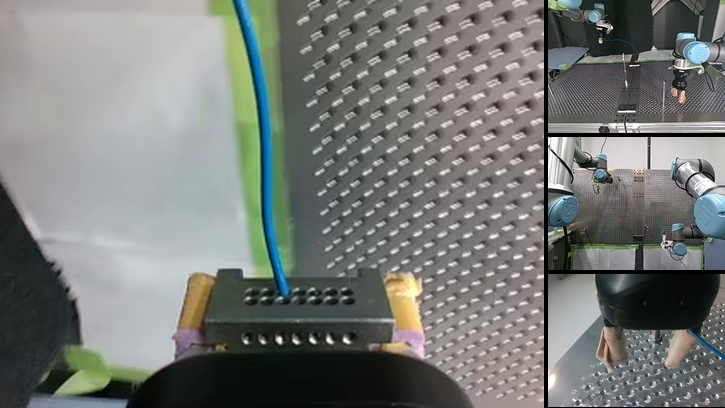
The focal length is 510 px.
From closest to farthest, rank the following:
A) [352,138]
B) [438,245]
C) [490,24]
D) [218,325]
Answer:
[218,325] < [490,24] < [352,138] < [438,245]

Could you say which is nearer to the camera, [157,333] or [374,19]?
[374,19]

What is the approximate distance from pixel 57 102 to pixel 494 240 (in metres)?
0.400

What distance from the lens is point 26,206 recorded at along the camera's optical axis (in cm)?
58.3

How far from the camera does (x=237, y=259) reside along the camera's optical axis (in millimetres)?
508

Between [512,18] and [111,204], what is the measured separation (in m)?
0.396

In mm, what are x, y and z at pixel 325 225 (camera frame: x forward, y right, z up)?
(453, 48, -19)

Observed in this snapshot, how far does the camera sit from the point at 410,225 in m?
0.429

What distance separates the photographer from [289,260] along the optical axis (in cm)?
48.9

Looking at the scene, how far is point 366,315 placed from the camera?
10.5 centimetres

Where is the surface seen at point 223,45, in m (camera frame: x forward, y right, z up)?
(0.390, -0.036, 0.119)

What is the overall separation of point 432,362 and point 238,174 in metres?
0.274

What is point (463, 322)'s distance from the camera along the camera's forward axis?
1.544 ft

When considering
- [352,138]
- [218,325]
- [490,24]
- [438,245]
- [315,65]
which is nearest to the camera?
[218,325]

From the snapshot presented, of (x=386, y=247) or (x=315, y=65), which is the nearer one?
(x=315, y=65)

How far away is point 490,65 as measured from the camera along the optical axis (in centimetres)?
34.3

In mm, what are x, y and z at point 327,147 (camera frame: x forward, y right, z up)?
(410, 44, 46)

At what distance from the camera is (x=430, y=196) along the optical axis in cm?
40.7

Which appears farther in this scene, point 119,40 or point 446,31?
point 119,40

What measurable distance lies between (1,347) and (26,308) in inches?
2.05

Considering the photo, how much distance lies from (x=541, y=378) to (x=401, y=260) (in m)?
0.187

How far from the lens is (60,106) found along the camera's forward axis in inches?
18.77

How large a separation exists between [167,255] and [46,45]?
0.743ft
